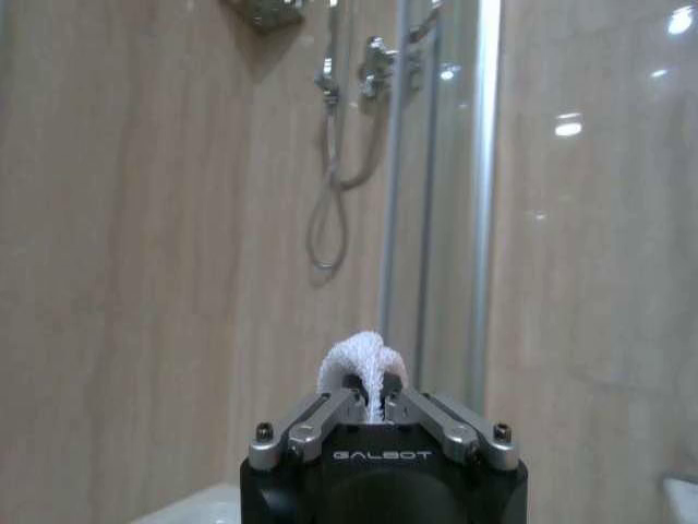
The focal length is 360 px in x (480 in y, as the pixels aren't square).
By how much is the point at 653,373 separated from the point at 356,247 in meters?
0.719

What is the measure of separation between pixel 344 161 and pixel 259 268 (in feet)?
1.324

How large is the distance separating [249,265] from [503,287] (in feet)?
2.715

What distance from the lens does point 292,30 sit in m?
1.242

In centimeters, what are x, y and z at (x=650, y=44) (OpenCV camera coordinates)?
(61.2, -35.0, 72.9)

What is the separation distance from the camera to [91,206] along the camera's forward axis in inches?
34.28

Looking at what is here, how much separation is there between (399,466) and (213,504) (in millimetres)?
1199

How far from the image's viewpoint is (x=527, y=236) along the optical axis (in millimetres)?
818

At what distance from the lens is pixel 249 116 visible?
1.289m

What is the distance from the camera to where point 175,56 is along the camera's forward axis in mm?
1046

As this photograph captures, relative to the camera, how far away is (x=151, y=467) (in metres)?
1.001

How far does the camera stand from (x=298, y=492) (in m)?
0.112

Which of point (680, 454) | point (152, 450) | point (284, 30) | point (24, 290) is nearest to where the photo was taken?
point (680, 454)

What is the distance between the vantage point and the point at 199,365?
44.45 inches

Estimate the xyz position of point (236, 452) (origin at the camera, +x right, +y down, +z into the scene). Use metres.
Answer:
(-0.401, 0.464, 1.194)

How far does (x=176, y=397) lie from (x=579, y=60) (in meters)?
1.260

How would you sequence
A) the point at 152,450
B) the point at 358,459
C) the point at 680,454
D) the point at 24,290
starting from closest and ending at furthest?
the point at 358,459
the point at 680,454
the point at 24,290
the point at 152,450

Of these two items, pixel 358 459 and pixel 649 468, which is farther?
pixel 649 468

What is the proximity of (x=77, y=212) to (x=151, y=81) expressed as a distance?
13.38 inches

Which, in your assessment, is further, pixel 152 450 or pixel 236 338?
pixel 236 338

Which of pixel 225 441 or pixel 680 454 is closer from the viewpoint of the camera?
pixel 680 454

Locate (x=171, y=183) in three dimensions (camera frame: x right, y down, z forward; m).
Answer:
(-0.542, -0.191, 1.043)

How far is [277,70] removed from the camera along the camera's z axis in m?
1.266
